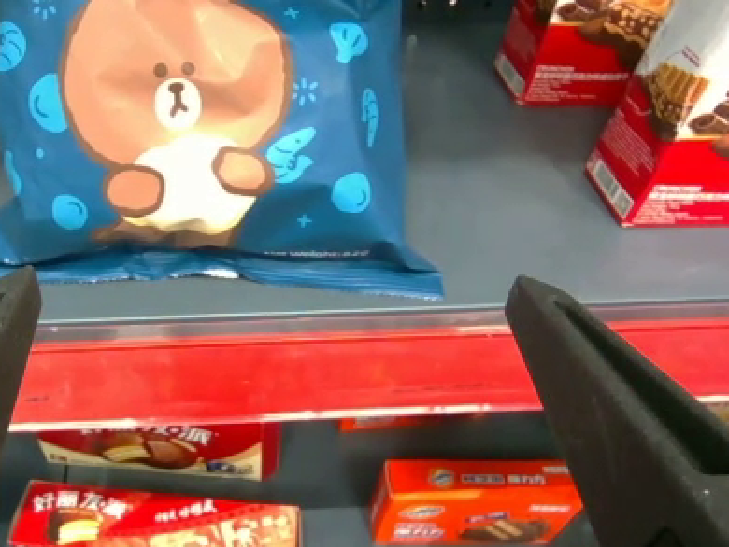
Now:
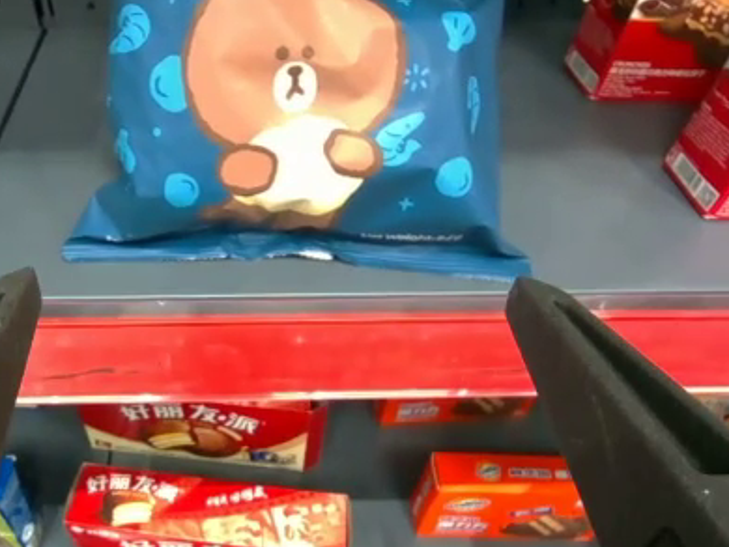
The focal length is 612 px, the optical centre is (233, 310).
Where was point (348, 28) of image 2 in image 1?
[230, 43]
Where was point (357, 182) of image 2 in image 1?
[250, 200]
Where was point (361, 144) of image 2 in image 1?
[251, 162]
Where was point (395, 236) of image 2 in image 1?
[299, 253]
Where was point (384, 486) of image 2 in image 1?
[344, 493]
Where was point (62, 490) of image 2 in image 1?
[9, 509]
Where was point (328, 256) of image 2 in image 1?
[233, 275]
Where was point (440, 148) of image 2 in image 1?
[334, 163]
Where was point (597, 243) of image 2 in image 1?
[511, 255]
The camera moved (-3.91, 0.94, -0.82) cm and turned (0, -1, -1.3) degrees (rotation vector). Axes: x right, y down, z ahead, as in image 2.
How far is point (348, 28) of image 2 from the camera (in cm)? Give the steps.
Match in image 1: (230, 43)
Lens distortion: small
With the camera's turn undone = (230, 43) rotated by (0, 1, 1.3) degrees = (247, 43)
Shift in x = 247 − 348 = -101 px
Pixels from centre = 247 − 233 = 14 px
Depth = (focal length × move right − pixels from centre × move ahead) / shift = (612 × (-3.91) − 14 × (-0.82)) / (-101) = (-2392.92 − (-11.48)) / (-101) = -2381.44 / (-101) = 23.6 cm
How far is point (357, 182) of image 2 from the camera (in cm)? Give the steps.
Match in image 1: (250, 200)
Lens distortion: small
With the camera's turn undone = (250, 200) rotated by (0, 1, 1.3) degrees = (263, 200)
Shift in x = 263 − 357 = -94 px
Pixels from centre = 263 − 233 = 30 px
Depth = (focal length × move right − pixels from centre × move ahead) / shift = (612 × (-3.91) − 30 × (-0.82)) / (-94) = (-2392.92 − (-24.6)) / (-94) = -2368.32 / (-94) = 25.2 cm
